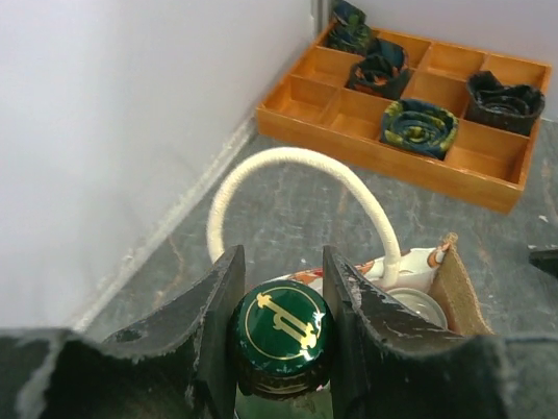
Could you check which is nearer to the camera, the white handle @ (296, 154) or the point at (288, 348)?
the point at (288, 348)
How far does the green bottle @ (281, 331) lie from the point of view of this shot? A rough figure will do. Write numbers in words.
ten centimetres
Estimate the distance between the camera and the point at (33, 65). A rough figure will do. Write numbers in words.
twenty-nine centimetres
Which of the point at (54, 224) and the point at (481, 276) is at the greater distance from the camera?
the point at (481, 276)
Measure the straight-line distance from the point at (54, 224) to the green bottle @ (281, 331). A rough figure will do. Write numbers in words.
thirty-two centimetres
